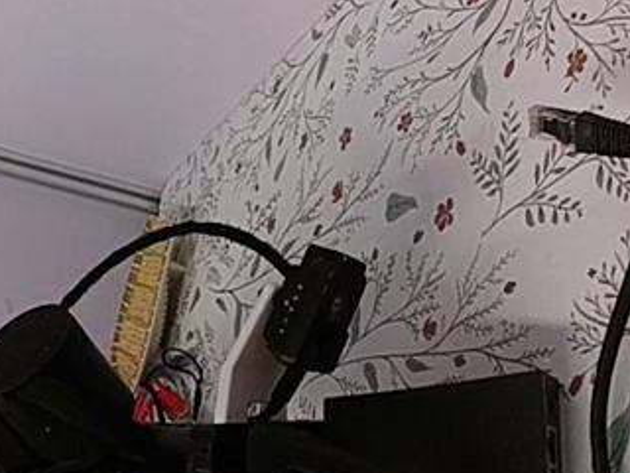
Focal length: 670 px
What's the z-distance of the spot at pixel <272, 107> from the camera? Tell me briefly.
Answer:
61.7 cm from the camera.
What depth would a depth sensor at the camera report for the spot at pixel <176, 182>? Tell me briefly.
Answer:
The camera is 87.5 cm from the spot at pixel <176, 182>.
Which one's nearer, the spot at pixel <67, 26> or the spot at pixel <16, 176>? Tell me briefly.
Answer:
The nearer one is the spot at pixel <67, 26>.
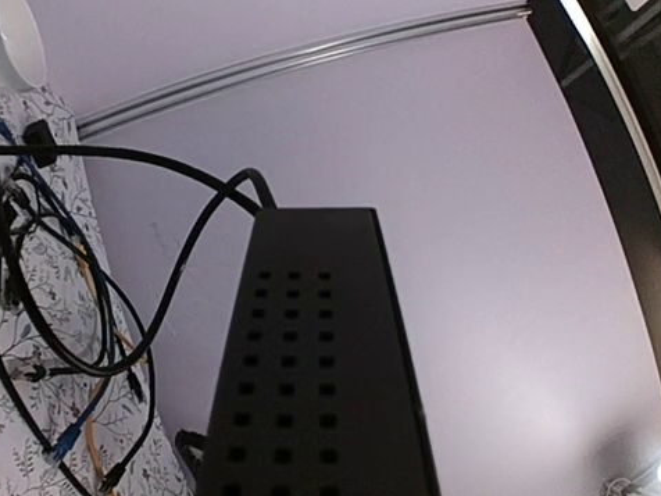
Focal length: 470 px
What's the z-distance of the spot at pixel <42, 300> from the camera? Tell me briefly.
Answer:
41.6 cm from the camera.
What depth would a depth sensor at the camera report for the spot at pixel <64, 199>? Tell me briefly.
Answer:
The camera is 56.0 cm from the spot at pixel <64, 199>.
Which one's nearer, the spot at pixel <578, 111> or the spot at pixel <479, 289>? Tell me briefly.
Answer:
The nearer one is the spot at pixel <479, 289>.
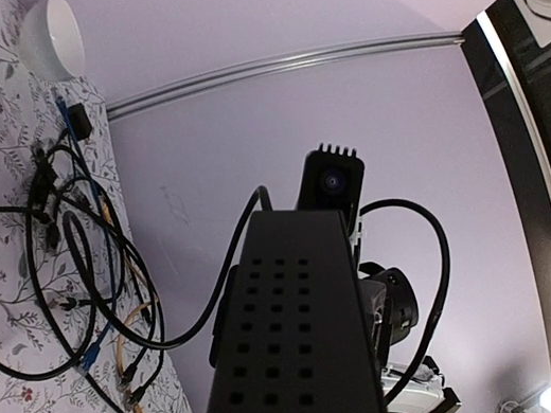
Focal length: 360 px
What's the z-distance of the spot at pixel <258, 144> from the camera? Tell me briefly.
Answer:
78.4 cm from the camera.
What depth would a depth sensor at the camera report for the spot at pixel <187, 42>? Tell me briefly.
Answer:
The camera is 62.4 cm from the spot at pixel <187, 42>.
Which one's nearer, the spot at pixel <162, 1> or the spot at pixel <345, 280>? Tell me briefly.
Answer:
The nearer one is the spot at pixel <345, 280>.
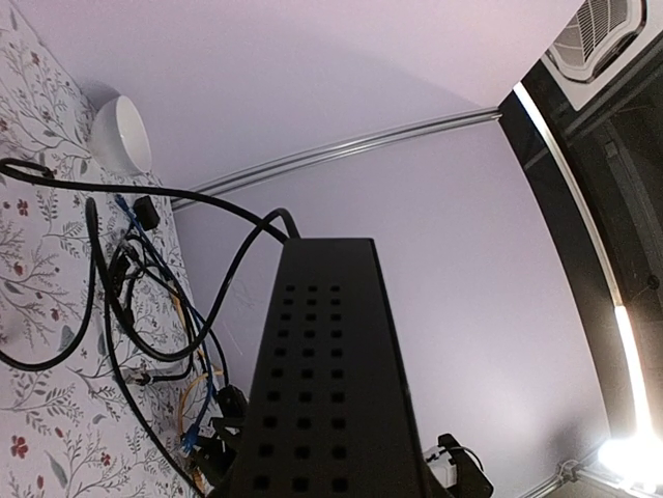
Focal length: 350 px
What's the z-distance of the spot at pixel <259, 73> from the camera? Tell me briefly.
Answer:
52.4 cm from the camera.
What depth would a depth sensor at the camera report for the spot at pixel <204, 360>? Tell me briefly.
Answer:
The camera is 62.2 cm from the spot at pixel <204, 360>.
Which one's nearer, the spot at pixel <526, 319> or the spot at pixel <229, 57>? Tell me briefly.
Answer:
The nearer one is the spot at pixel <229, 57>.
